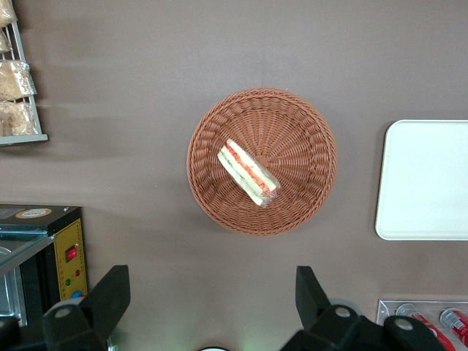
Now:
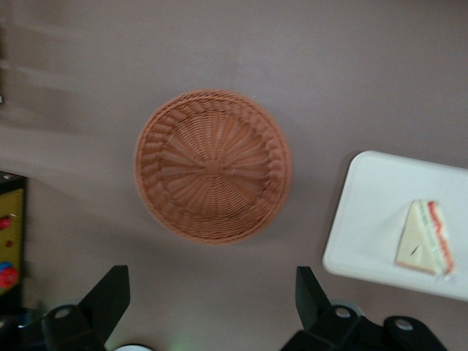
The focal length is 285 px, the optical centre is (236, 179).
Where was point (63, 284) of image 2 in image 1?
[130, 303]
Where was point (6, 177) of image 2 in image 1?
[65, 210]
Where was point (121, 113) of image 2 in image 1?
[163, 128]
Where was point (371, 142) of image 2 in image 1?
[402, 111]
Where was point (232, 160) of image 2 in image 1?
[276, 152]
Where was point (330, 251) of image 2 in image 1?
[381, 221]
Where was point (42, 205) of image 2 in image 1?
[100, 231]
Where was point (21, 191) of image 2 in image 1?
[79, 220]
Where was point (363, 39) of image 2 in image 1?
[379, 17]
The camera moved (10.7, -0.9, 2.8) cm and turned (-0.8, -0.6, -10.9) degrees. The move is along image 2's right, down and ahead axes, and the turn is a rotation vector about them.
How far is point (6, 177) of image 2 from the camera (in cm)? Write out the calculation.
In image 1: (65, 210)
Lens distortion: small
Corrected for the turn = (65, 210) rotated by (0.8, 0.6, 10.9) degrees = (67, 173)
Parallax in x = 67 − 6 = 61 px
Pixels from centre = 67 − 236 = -169 px
Depth = (focal length × move right − pixels from centre × move ahead) ÷ parallax = (285 × 10.7 − (-169) × 2.8) ÷ 61 = (3049.5 − (-473.2)) ÷ 61 = 3522.7 ÷ 61 = 57.7 cm
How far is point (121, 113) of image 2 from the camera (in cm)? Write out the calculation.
In image 1: (163, 128)
Lens distortion: small
Corrected for the turn = (163, 128) rotated by (0.8, 0.6, 10.9) degrees = (177, 111)
Parallax in x = 177 − 121 = 56 px
Pixels from centre = 177 − 236 = -59 px
Depth = (focal length × move right − pixels from centre × move ahead) ÷ parallax = (285 × 10.7 − (-59) × 2.8) ÷ 56 = (3049.5 − (-165.2)) ÷ 56 = 3214.7 ÷ 56 = 57.4 cm
